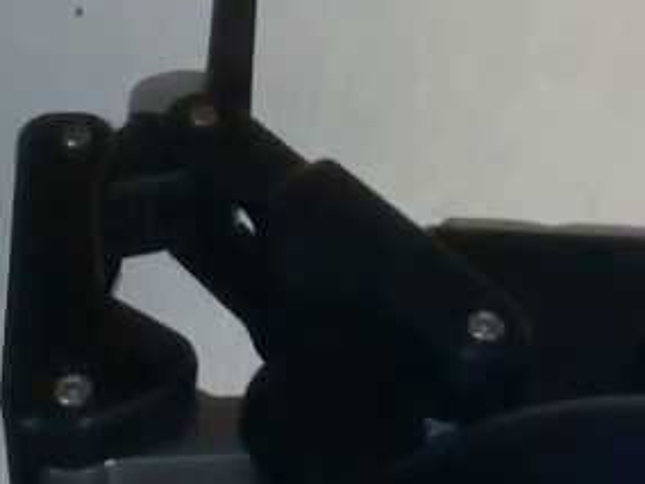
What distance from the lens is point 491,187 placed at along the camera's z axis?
18.28 inches

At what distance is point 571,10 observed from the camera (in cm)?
42.8

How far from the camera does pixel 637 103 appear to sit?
446 mm

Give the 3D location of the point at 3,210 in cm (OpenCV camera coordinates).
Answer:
(-10.9, -1.1, 47.1)

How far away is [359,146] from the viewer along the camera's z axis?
456mm

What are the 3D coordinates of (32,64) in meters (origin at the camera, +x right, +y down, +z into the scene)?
(-0.093, -0.057, 0.439)

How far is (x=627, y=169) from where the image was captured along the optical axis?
0.460 metres

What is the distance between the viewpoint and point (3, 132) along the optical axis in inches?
17.84

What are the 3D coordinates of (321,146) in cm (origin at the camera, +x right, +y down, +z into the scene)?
(0.0, -3.2, 45.5)

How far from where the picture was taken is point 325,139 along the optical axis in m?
0.454

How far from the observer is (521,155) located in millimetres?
457

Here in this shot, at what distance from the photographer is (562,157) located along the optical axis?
1.502 ft
